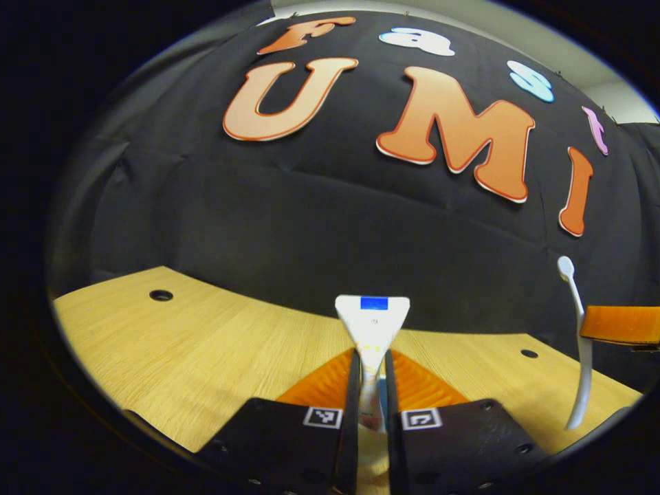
**What's the camera depth reading for the toothpaste at pixel column 371, row 323? Use mm. Answer in JSON.**
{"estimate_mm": 135}

**How far does the point at column 522, row 287 lie from the point of view of this shot? Use mm. Answer in JSON.**
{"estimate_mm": 456}

**Given the point at column 272, row 329 and the point at column 377, row 255, return the one closer to the camera. Answer in JSON.**
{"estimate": "point at column 272, row 329"}

**Which has the lower depth value, the point at column 416, row 342 or the point at column 247, row 294? Answer in JSON.**
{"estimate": "point at column 416, row 342"}

**How far off is the point at column 416, row 342 from the toothpaste at pixel column 371, row 323? Use mm. Answer in JSON.**
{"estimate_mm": 418}

**Report the depth value at the point at column 487, row 240. Use mm. Answer in JSON.**
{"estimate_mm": 461}

**please estimate depth for the point at column 427, row 239
Use mm. Answer in JSON.**
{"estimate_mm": 480}

